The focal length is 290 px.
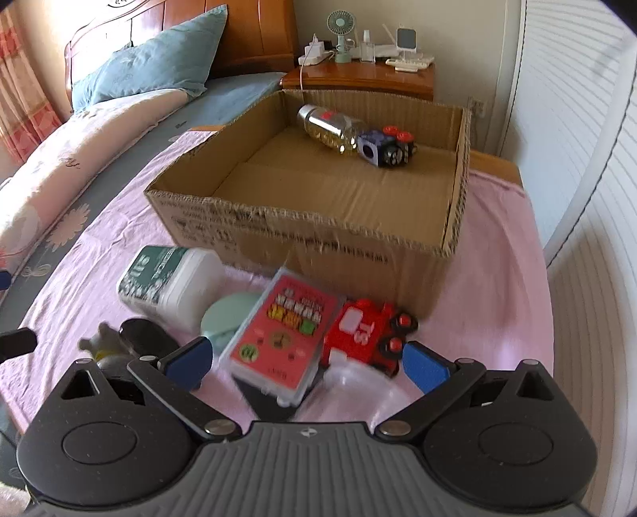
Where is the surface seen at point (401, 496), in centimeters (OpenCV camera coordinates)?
(1.5, 3.7, 3.7)

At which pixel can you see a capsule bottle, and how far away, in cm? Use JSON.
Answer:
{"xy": [331, 127], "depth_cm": 30.5}

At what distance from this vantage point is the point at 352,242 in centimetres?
16.6

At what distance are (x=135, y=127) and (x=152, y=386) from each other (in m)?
0.894

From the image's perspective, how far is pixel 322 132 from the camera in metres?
0.320

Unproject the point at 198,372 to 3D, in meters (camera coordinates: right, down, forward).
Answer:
(-0.045, 0.040, 0.110)

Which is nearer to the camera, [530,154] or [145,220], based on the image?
[145,220]

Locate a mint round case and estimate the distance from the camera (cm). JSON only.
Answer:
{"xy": [227, 314], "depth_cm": 20.6}

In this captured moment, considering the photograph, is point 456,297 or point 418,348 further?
point 456,297

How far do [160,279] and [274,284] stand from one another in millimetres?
89

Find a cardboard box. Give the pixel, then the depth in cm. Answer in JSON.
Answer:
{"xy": [319, 247], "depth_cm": 18.2}

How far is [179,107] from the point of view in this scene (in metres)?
0.800

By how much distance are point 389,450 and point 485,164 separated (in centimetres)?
37.9

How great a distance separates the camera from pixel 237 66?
3.053 feet

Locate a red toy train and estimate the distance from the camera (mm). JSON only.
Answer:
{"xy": [366, 334], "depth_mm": 171}

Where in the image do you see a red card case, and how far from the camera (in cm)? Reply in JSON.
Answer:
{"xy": [283, 338], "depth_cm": 18.2}

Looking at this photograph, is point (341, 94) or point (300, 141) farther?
point (300, 141)

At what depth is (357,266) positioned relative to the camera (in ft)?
0.592

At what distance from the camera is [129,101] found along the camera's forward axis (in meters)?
0.726

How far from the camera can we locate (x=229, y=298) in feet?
0.711

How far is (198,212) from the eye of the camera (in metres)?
0.211

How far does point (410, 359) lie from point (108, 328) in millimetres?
212

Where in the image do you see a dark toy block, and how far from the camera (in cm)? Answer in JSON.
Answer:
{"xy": [386, 151], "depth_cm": 28.3}
